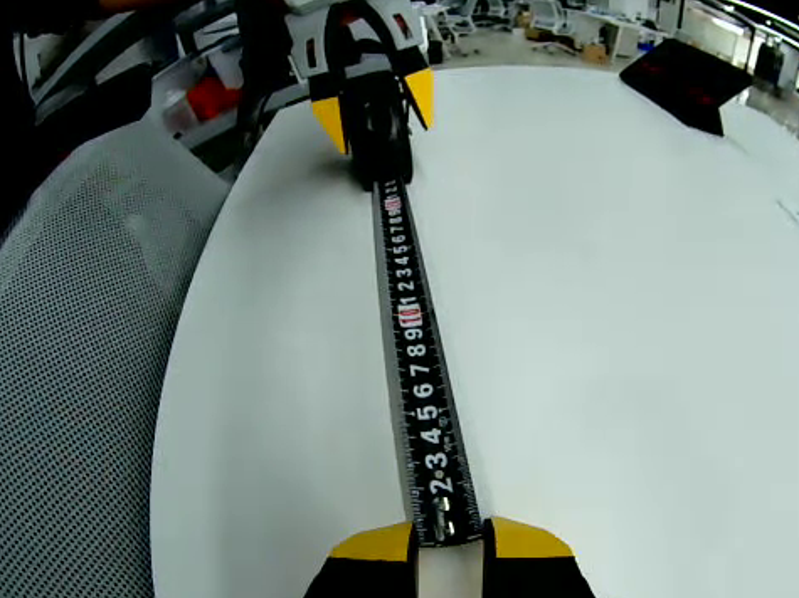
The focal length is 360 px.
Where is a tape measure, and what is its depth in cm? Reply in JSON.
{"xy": [444, 514], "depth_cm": 11.7}
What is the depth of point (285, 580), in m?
0.114
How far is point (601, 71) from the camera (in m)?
0.455
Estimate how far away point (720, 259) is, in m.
0.193
